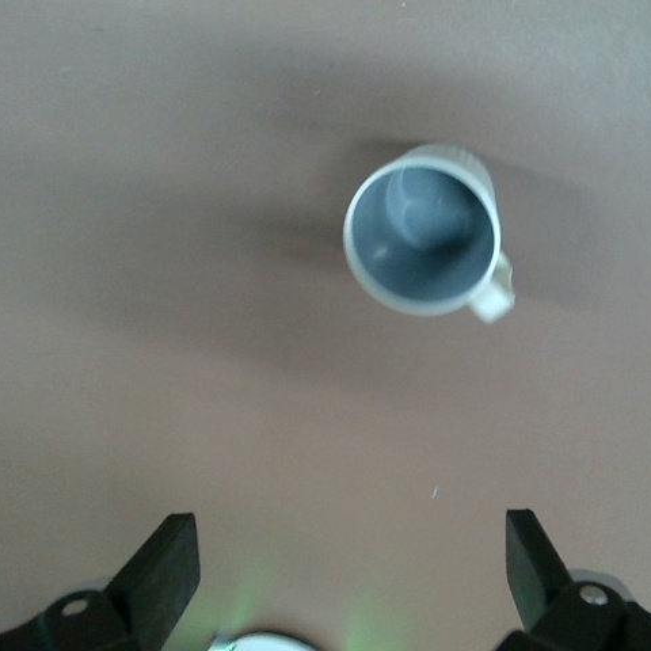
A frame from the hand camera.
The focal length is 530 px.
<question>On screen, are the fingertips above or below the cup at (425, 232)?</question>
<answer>Below.</answer>
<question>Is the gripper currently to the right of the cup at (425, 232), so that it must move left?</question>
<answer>No.</answer>
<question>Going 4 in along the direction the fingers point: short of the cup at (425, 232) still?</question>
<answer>Yes.</answer>
